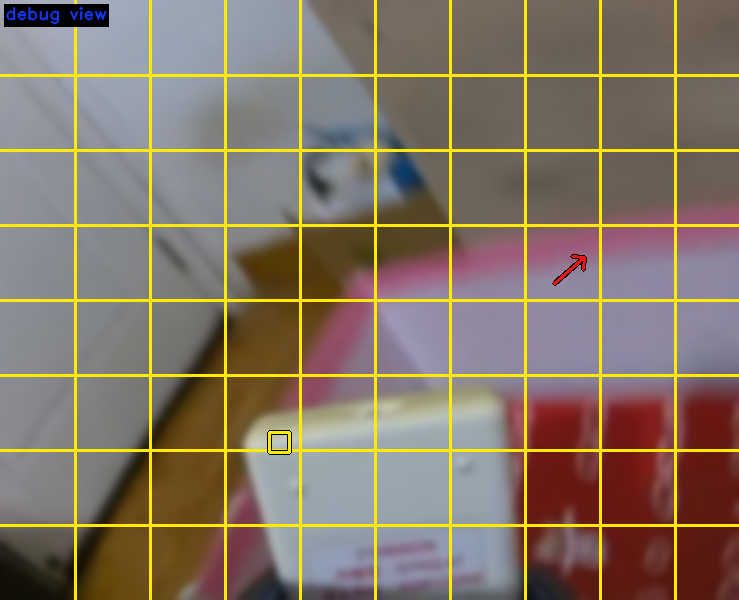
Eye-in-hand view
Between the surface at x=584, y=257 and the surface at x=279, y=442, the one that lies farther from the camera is the surface at x=584, y=257.
